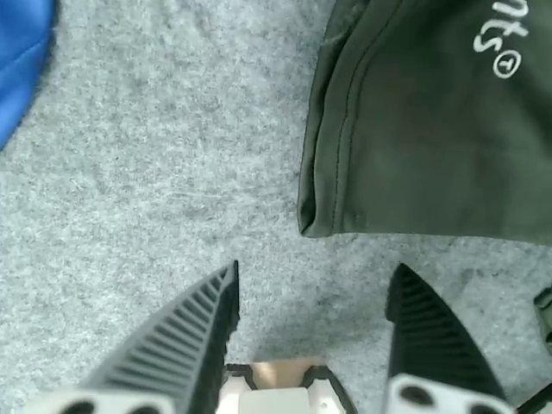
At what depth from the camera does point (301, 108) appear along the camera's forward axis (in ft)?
0.545

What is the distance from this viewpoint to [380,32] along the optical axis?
149 mm

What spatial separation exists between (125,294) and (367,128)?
14.3 cm

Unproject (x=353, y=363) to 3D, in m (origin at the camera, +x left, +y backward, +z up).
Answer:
(-0.051, -0.239, -0.096)

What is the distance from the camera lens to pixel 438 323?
9.5 centimetres

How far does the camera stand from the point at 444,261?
8.45 inches

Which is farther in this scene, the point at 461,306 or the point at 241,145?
the point at 461,306

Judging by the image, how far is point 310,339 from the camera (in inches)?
8.80

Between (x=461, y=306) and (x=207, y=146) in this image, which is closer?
(x=207, y=146)

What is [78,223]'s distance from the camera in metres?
0.180

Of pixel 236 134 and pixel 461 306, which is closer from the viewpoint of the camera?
pixel 236 134

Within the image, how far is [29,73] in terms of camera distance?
14.3 cm

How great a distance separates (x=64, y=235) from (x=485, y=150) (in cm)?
19.3

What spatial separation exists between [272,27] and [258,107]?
0.102 feet

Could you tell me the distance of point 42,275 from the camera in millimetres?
190

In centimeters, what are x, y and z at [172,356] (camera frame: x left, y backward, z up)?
(2.1, -8.7, -3.3)

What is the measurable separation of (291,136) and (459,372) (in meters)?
0.116

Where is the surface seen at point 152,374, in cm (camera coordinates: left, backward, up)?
(2.4, -8.1, -3.5)

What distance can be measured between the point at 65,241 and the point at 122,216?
0.030m

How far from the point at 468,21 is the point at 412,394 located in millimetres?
138

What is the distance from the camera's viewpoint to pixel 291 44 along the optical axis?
15.3 centimetres
